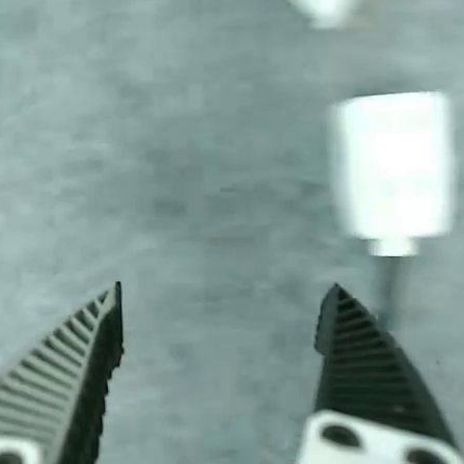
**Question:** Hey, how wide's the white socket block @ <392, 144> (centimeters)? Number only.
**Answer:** 4.7

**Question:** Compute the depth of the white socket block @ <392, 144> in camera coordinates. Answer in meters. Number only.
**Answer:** 0.159

